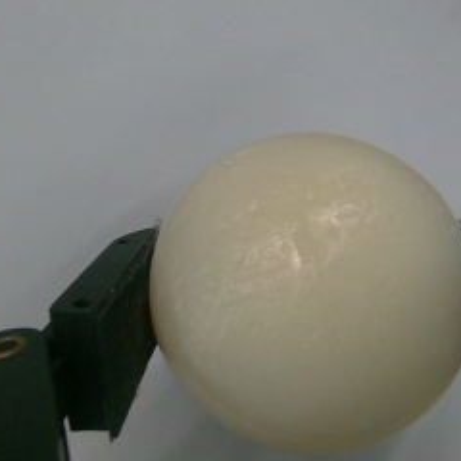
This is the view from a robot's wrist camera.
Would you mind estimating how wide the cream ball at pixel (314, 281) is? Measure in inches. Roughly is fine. 2 inches
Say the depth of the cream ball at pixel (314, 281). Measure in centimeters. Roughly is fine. 7 centimeters
